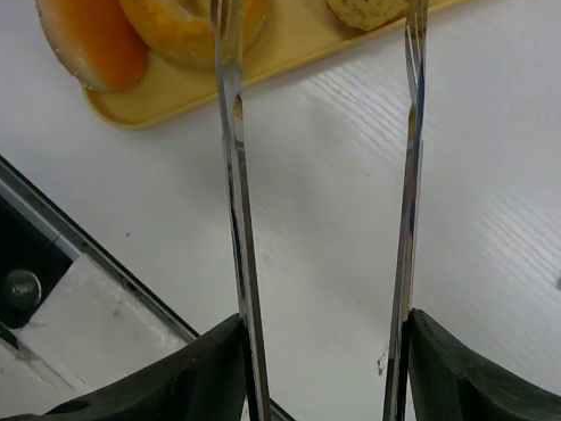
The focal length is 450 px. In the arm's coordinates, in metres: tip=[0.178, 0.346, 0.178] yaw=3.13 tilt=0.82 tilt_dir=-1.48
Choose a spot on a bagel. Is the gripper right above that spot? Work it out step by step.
Bagel: pixel (168, 14)
Spot straight below the gripper: (361, 277)
Error right in the picture ≈ -0.105 m
Error up in the picture ≈ 0.154 m
Picture right, in the arm's axes = (cos(yaw), sin(yaw)) = (cos(3.13), sin(3.13)) = (-1.000, 0.012)
Picture up, in the arm's axes = (-sin(yaw), cos(yaw)) = (-0.012, -1.000)
Move = error right × picture right + error up × picture up = -0.105 × (-1.000, 0.012) + 0.154 × (-0.012, -1.000) = (0.103, -0.155) m
Target = tip + move = (0.178, 0.346) + (0.103, -0.155) = (0.281, 0.191) m
Distance to move = √(0.103² + (-0.155)²) = 0.186 m
Lined up (within 0.02 m)? 0.186 ≥ 0.02, so no
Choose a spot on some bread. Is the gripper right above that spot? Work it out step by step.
Bread: pixel (93, 39)
Spot straight below the gripper: (361, 277)
Error right in the picture ≈ -0.148 m
Error up in the picture ≈ 0.141 m
Picture right, in the arm's axes = (cos(yaw), sin(yaw)) = (cos(3.13), sin(3.13)) = (-1.000, 0.012)
Picture up, in the arm's axes = (-sin(yaw), cos(yaw)) = (-0.012, -1.000)
Move = error right × picture right + error up × picture up = -0.148 × (-1.000, 0.012) + 0.141 × (-0.012, -1.000) = (0.146, -0.143) m
Target = tip + move = (0.178, 0.346) + (0.146, -0.143) = (0.324, 0.203) m
Distance to move = √(0.146² + (-0.143)²) = 0.204 m
Lined up (within 0.02 m)? 0.204 ≥ 0.02, so no
